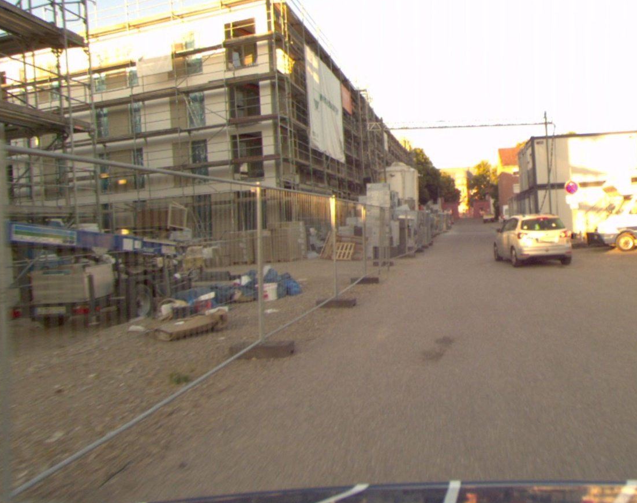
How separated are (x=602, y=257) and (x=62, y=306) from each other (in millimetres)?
15236

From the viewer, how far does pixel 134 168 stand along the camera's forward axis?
112 ft

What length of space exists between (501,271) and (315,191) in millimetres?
17211

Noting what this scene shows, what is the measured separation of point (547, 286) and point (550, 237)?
114 inches

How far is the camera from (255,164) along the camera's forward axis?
3318 cm

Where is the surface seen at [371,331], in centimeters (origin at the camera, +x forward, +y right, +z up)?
(804, 86, -120)

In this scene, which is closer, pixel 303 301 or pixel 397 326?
pixel 397 326

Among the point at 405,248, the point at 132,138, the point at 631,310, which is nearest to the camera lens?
the point at 631,310

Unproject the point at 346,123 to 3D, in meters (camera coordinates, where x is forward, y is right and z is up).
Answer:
(44.05, 2.60, 10.62)

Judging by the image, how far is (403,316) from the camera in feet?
29.6

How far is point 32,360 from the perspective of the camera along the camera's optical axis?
30.3 feet

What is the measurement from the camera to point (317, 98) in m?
32.0

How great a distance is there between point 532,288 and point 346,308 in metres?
4.45

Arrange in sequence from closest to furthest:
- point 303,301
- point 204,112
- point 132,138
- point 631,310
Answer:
point 631,310 < point 303,301 < point 204,112 < point 132,138

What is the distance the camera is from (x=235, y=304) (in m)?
10.9

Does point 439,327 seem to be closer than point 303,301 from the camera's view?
Yes

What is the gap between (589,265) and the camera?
14740mm

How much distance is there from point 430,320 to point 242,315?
3.61 m

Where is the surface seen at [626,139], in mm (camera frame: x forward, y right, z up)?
(25184, 16622, 6011)

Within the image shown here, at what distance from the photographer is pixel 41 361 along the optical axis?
29.7ft

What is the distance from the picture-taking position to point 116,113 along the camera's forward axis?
33427mm

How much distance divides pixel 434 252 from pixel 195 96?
15679mm

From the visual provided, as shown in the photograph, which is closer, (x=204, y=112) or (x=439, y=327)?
(x=439, y=327)
